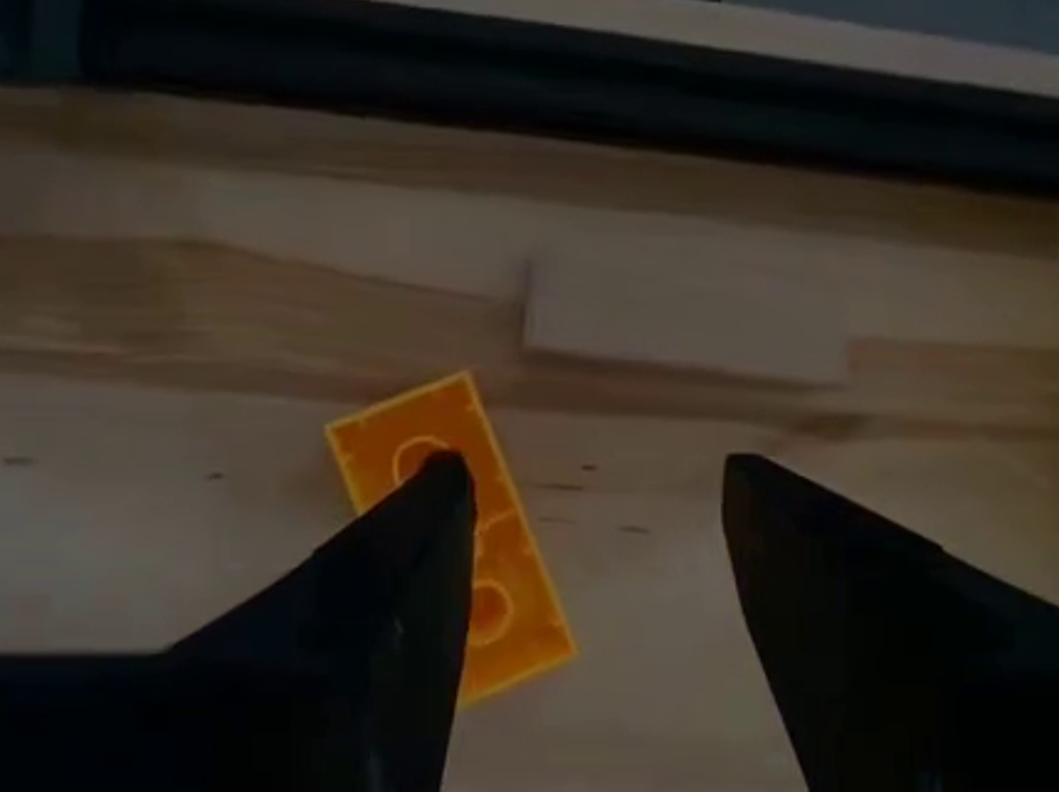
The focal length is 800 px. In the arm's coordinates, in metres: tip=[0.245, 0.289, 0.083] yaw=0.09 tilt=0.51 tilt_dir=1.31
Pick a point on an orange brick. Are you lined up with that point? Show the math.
Orange brick: at (519, 590)
Going straight down, the gripper lands at: (513, 480)
Error right in the picture ≈ -0.002 m
Error up in the picture ≈ -0.023 m
Picture right, in the arm's axes = (cos(yaw), sin(yaw)) = (cos(0.09), sin(0.09)) = (0.996, 0.090)
Picture up, in the arm's axes = (-sin(yaw), cos(yaw)) = (-0.090, 0.996)
Move = error right × picture right + error up × picture up = -0.002 × (0.996, 0.090) + (-0.023) × (-0.090, 0.996) = (0.000, -0.023) m
Goal = tip + move = (0.245, 0.289) + (0.000, -0.023) = (0.245, 0.266) m
Length of the move = √(0.000² + (-0.023)²) = 0.023 m
Lined up (within 0.02 m)? 0.023 ≥ 0.02, so no
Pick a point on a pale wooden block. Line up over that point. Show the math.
Pale wooden block: at (685, 321)
Going straight down, the gripper lands at: (513, 480)
Error right in the picture ≈ 0.038 m
Error up in the picture ≈ 0.036 m
Picture right, in the arm's axes = (cos(yaw), sin(yaw)) = (cos(0.09), sin(0.09)) = (0.996, 0.090)
Picture up, in the arm's axes = (-sin(yaw), cos(yaw)) = (-0.090, 0.996)
Move = error right × picture right + error up × picture up = 0.038 × (0.996, 0.090) + 0.036 × (-0.090, 0.996) = (0.035, 0.039) m
Goal = tip + move = (0.245, 0.289) + (0.035, 0.039) = (0.280, 0.328) m
Length of the move = √(0.035² + 0.039²) = 0.052 m
Lined up to begin with (within 0.02 m)? 0.052 ≥ 0.02, so no
